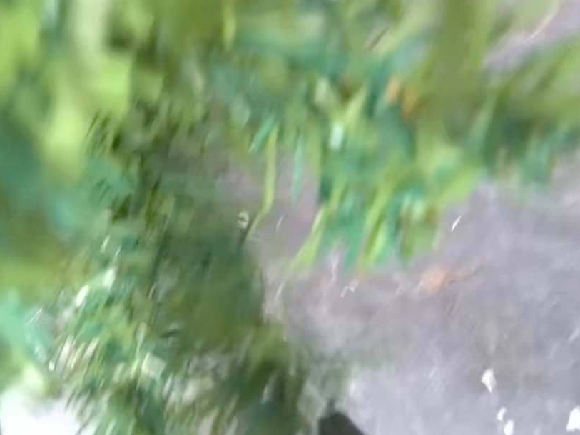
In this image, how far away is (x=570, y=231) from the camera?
1.205 feet

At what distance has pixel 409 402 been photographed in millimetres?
312

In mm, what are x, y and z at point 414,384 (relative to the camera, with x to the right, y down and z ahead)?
(65, 88, 315)

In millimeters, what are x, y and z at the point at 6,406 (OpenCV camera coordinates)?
(-159, 100, 251)

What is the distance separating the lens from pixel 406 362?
31.8 centimetres

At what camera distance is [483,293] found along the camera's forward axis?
0.341 metres

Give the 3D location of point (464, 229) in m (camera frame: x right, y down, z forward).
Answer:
(0.105, 0.005, 0.349)

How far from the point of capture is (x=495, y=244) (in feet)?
1.155

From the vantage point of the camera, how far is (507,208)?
361 mm

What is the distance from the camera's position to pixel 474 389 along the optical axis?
32.3 centimetres

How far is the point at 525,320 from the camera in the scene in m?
0.343

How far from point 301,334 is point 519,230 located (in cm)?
15.8

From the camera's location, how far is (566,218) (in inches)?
14.55
